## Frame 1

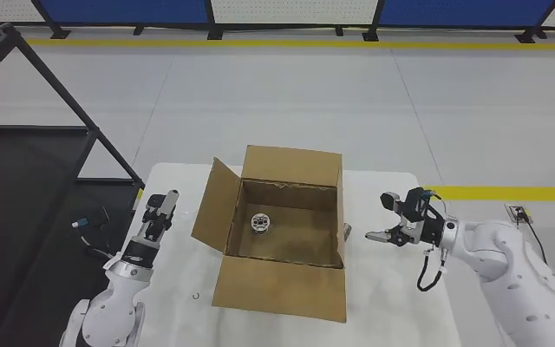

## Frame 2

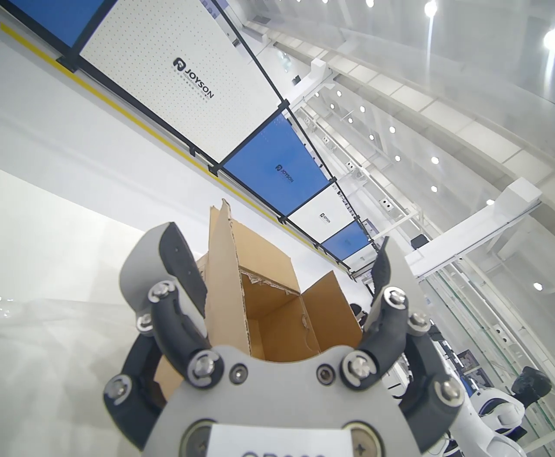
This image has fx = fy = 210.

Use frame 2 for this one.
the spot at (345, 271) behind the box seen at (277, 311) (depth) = 480 centimeters
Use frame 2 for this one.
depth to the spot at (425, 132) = 710 centimeters
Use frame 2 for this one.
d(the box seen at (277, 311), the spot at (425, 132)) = 900 centimeters
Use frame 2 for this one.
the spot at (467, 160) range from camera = 629 centimeters
